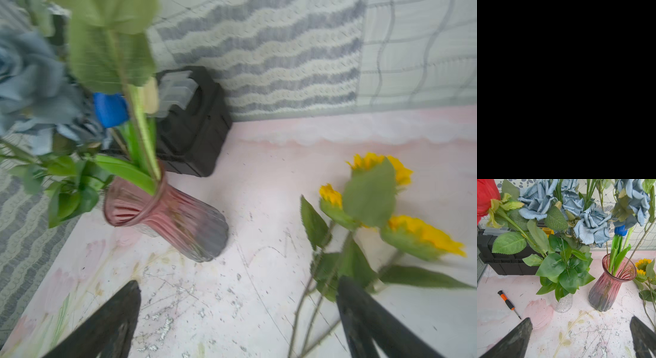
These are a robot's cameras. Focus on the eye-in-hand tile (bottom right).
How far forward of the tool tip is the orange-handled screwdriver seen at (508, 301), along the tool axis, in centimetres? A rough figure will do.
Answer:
22 centimetres.
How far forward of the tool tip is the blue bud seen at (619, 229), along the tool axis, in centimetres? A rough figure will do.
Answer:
20 centimetres.
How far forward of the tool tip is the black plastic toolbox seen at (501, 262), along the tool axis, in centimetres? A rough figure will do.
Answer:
28 centimetres.
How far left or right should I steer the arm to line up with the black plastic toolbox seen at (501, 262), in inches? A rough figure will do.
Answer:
Left: 12 inches.
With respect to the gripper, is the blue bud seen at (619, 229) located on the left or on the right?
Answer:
Right.
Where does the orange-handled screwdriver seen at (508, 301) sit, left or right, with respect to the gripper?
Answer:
Left.
